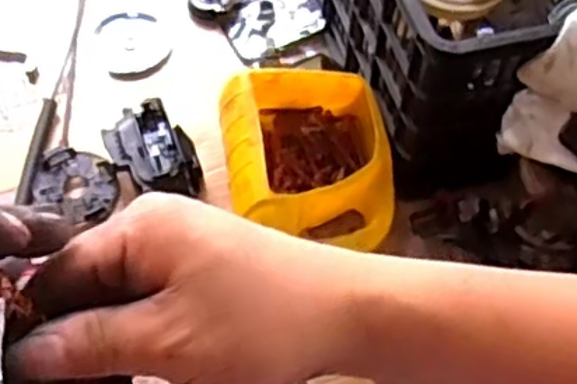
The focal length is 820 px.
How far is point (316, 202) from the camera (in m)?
0.850
